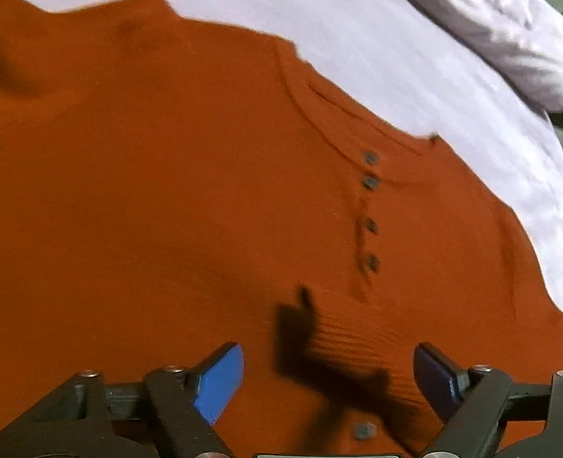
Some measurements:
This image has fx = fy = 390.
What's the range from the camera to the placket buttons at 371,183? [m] It's about 0.259 metres away.
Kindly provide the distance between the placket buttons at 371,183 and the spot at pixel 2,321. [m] It comes to 0.230 metres.
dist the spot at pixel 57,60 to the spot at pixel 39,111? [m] I get 0.040 metres.
